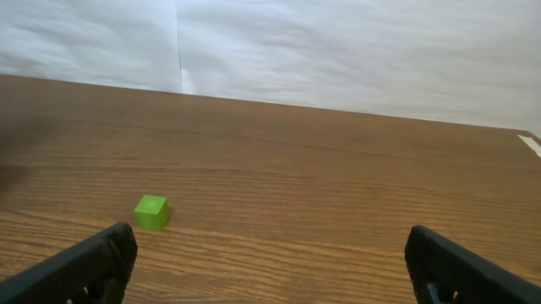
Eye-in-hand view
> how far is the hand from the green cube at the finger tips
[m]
I'd put it at 0.234 meters.
